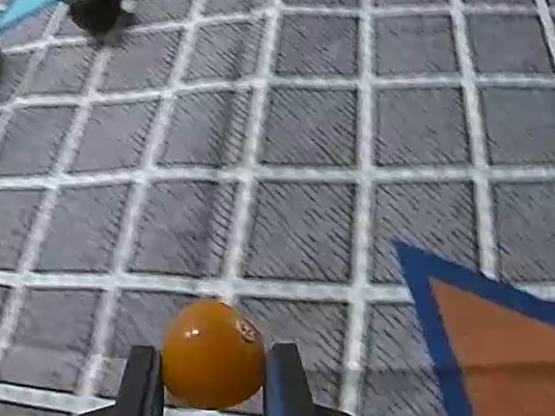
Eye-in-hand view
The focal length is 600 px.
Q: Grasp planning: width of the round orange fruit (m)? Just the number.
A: 0.02
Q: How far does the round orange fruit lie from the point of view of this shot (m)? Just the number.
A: 0.12
